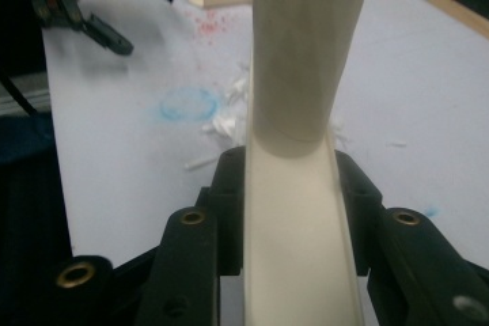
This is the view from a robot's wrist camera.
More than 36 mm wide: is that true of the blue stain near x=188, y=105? Yes.
